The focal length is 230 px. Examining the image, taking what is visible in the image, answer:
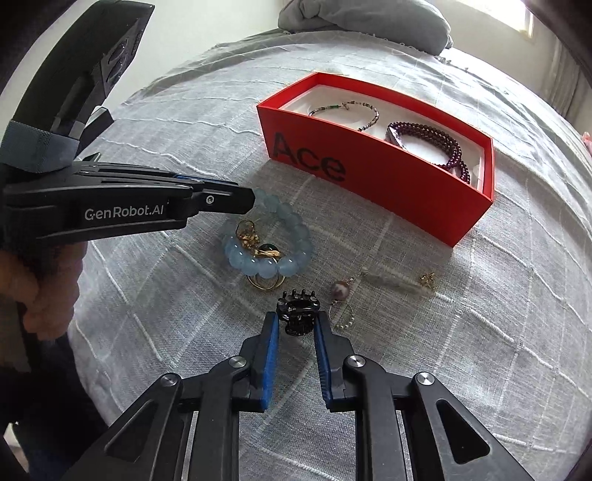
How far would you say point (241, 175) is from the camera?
7.53 inches

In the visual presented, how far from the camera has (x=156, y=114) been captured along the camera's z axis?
12.21 inches

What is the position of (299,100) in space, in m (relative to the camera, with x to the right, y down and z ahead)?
(0.001, -0.144, 0.169)

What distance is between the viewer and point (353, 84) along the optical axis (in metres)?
0.164

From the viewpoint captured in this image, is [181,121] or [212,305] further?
[181,121]

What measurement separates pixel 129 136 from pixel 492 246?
542mm

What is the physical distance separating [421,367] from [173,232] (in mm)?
211

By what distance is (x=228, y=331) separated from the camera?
0.135 m

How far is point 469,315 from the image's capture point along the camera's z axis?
0.119 m

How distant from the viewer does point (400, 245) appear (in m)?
0.145

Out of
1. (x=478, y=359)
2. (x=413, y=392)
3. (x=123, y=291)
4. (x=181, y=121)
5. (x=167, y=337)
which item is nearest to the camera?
(x=413, y=392)

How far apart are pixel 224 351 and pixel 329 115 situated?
0.192 m

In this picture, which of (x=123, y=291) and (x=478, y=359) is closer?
(x=478, y=359)

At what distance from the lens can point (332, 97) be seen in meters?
0.170

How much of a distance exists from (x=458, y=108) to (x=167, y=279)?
42.9 centimetres

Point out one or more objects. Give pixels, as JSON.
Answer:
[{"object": "pale blue bead bracelet", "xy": [295, 235]}]

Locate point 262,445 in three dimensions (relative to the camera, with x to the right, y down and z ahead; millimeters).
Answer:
(-21, 109, 101)

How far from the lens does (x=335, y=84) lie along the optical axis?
0.174m
